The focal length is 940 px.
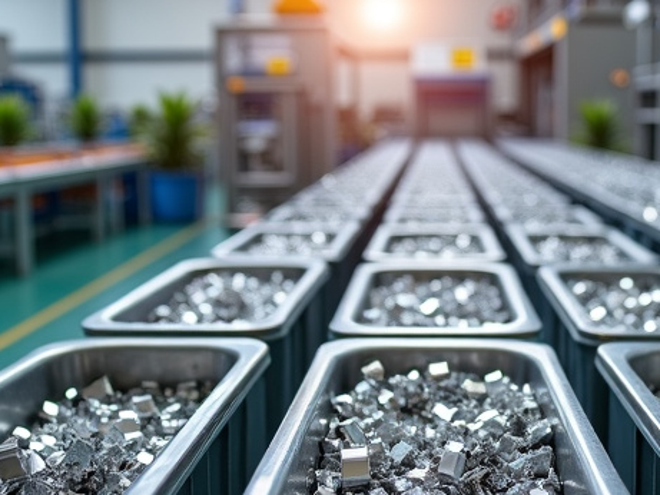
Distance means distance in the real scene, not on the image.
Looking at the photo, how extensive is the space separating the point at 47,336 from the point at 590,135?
4.38 metres

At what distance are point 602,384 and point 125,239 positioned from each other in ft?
22.7

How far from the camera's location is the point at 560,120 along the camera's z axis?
26.3 feet

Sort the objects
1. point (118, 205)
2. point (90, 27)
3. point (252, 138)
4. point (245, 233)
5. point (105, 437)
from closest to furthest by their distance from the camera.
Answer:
point (105, 437) → point (245, 233) → point (252, 138) → point (118, 205) → point (90, 27)

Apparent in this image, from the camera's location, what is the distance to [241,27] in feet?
22.1

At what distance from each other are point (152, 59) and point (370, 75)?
3.99 meters

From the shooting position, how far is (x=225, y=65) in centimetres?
683

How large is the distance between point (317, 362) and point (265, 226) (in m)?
1.44

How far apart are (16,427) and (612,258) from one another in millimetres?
1551

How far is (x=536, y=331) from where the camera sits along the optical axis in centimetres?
152

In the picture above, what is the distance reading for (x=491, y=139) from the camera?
10083 millimetres

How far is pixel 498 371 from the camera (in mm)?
1421

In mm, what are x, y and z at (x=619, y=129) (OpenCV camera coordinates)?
(2257, -924, 7163)

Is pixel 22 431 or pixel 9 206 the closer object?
pixel 22 431

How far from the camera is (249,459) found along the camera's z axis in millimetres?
1437

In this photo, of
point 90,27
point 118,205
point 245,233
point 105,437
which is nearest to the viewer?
point 105,437

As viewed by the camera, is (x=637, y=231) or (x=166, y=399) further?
(x=637, y=231)

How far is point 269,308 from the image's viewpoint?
1.86m

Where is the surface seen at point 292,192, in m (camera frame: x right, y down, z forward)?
(-0.26, -0.40, 6.91)

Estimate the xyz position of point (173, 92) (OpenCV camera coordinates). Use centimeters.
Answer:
(-283, -285, 1772)

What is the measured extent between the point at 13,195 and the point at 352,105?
19.3 ft

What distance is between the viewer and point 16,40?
18150 mm
